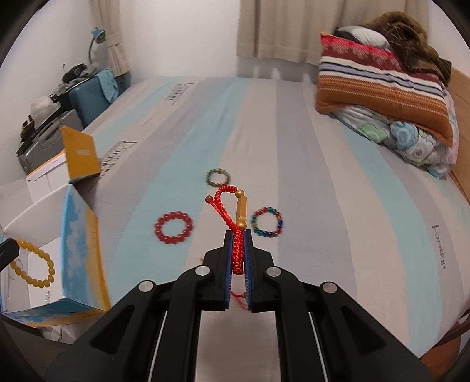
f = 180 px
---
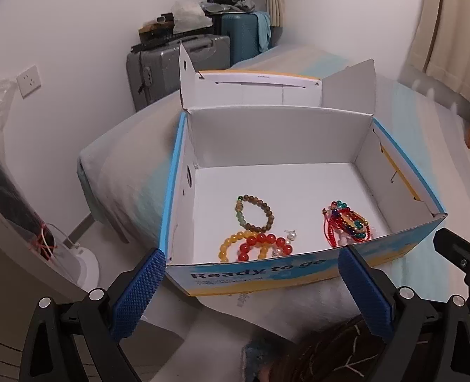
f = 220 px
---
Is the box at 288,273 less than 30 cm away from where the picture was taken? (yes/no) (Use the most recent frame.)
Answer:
yes
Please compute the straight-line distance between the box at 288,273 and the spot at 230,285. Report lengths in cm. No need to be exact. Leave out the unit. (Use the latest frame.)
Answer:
6
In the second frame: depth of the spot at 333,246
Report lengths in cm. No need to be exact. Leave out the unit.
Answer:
29
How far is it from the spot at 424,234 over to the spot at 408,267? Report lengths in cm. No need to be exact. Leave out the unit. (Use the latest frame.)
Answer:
9
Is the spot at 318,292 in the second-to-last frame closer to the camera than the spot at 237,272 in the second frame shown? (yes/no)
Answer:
yes
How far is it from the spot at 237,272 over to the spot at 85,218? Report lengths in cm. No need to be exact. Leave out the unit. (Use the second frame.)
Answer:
103
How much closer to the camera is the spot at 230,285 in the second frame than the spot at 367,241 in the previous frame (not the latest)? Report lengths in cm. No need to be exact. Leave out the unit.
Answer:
9
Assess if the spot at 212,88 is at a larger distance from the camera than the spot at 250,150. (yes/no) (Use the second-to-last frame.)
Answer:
yes
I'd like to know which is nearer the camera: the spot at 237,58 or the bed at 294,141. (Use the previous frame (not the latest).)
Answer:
bed at 294,141
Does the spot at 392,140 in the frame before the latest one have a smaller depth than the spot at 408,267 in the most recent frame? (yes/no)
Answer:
no
